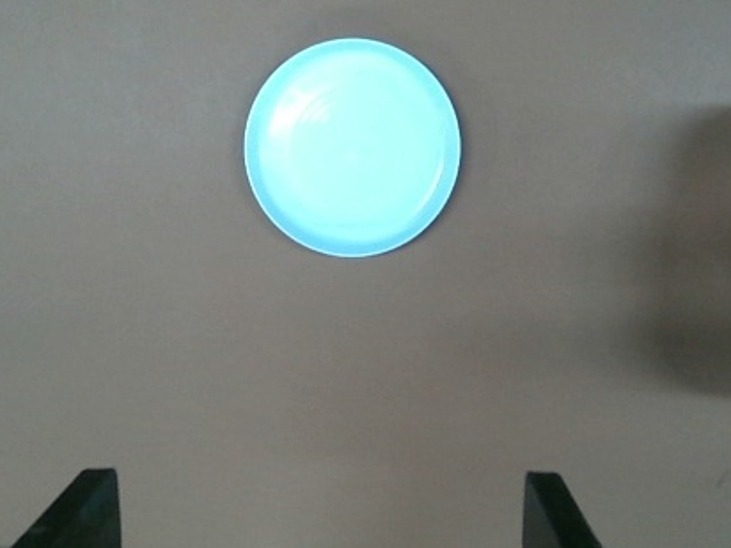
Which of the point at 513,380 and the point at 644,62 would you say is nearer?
the point at 644,62

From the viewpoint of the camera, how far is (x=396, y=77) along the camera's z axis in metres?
0.581

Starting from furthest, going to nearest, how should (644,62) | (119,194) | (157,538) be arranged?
(157,538) > (119,194) > (644,62)

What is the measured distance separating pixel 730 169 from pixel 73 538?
1.988 ft

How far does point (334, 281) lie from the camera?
62.5 cm

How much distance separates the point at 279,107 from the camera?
1.936ft

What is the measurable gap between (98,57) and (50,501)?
429 mm

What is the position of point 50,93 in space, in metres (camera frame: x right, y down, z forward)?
(-0.283, -0.163, 0.609)

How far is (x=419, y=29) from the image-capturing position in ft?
1.910

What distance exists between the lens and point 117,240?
0.629m

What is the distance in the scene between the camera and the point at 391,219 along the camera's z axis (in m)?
0.605

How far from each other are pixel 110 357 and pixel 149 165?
18.5 cm

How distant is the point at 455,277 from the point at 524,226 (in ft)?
0.250

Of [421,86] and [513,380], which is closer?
[421,86]

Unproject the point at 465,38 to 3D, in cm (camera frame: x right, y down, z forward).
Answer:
(8.6, -20.2, 58.2)

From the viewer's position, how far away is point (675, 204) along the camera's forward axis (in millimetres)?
596

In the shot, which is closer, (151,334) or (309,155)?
(309,155)

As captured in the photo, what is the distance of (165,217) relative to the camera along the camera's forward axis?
2.044 ft

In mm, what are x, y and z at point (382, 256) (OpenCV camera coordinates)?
(15, -16, 618)

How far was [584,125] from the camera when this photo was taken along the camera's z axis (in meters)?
0.589

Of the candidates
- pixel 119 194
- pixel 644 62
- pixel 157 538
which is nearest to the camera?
pixel 644 62

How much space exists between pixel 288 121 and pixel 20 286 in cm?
29.8

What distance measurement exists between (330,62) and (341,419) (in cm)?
32.3
